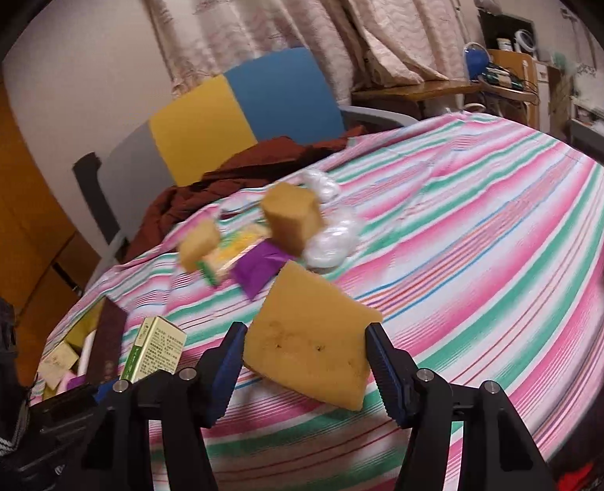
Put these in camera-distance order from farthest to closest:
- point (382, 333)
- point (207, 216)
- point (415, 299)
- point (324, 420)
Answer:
point (207, 216) → point (415, 299) → point (324, 420) → point (382, 333)

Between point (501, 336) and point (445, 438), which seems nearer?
point (445, 438)

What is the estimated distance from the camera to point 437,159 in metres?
0.325

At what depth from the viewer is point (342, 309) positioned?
4.68 inches

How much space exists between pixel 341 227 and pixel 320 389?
161 millimetres

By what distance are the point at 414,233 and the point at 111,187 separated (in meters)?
1.193

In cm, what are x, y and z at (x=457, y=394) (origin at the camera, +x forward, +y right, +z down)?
(6.1, 5.6, 5.2)

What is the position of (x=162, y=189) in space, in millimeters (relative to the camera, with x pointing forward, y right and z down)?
(881, -585, -246)

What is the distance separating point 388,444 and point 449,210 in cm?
24.3

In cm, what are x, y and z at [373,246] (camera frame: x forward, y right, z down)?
(24.2, 7.3, 0.1)

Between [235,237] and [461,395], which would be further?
[235,237]

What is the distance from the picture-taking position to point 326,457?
108 mm

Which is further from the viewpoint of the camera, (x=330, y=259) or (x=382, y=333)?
(x=330, y=259)

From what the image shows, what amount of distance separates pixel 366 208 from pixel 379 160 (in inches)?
5.81

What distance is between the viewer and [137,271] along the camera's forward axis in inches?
16.65

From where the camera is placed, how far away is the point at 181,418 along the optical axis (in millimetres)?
50

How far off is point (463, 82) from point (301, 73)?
81.5 cm

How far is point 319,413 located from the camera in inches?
5.26

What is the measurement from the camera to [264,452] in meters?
0.119

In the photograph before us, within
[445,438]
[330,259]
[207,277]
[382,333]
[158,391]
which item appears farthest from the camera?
[207,277]

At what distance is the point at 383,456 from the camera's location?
9.7 centimetres

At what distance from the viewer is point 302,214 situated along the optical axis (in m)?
0.226

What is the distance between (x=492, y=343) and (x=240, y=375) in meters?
0.198
